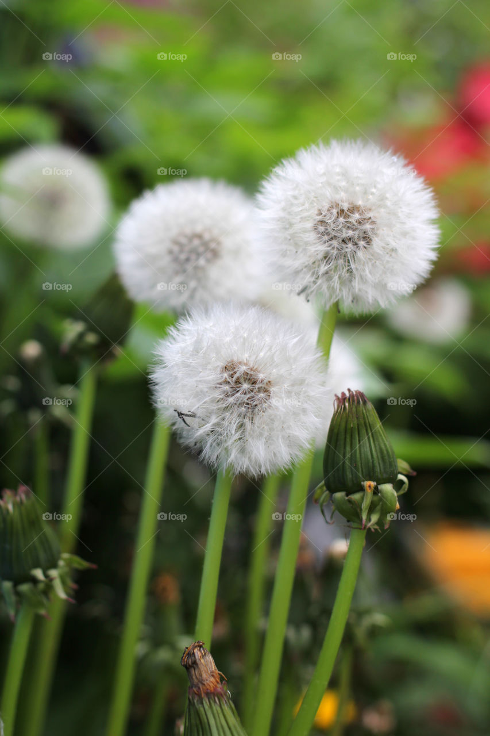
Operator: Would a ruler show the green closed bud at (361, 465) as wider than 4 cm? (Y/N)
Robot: N
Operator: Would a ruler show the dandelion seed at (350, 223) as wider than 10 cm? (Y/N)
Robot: N
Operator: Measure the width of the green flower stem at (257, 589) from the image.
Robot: I'd put it at 0.5 cm.
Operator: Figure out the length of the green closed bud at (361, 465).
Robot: Probably 3.3 cm.
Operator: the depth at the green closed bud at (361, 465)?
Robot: 22.5 cm, roughly.
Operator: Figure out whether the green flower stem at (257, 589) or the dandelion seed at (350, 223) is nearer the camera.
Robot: I'd say the dandelion seed.
